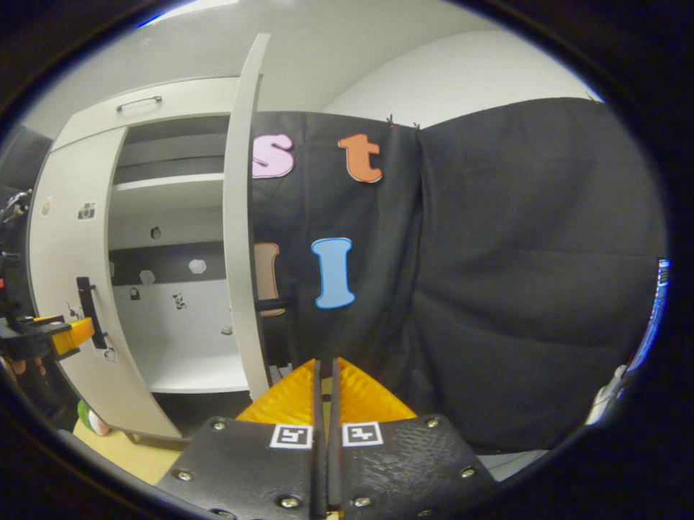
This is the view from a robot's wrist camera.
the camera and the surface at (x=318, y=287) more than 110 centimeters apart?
Nope.
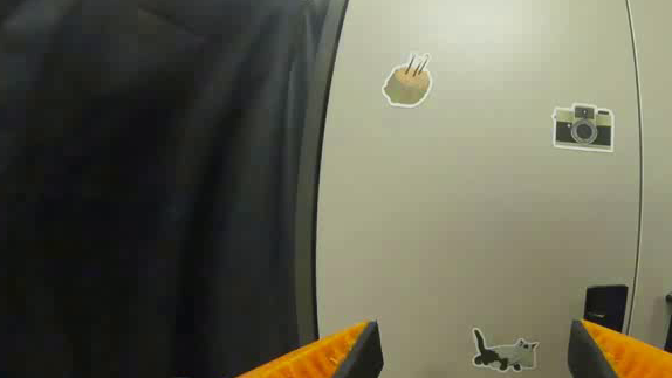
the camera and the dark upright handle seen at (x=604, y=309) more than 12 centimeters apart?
Yep.
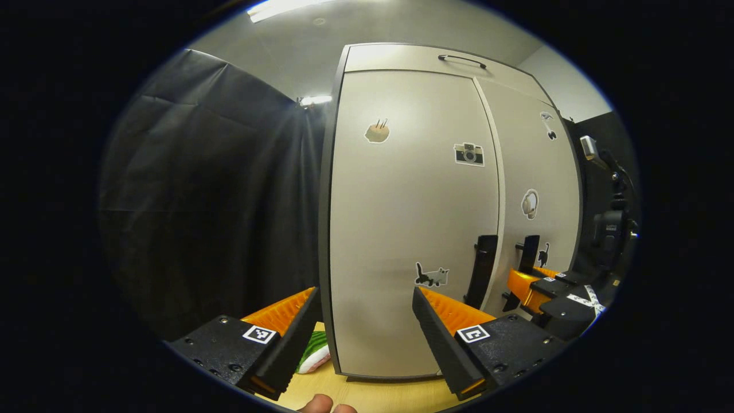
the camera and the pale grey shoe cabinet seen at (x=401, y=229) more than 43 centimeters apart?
Nope.
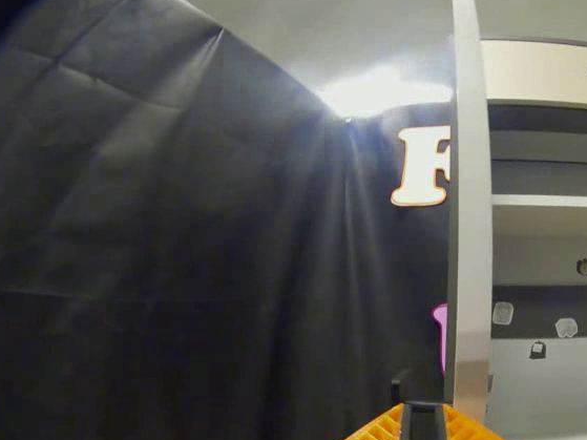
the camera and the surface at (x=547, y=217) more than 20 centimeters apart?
Yep.
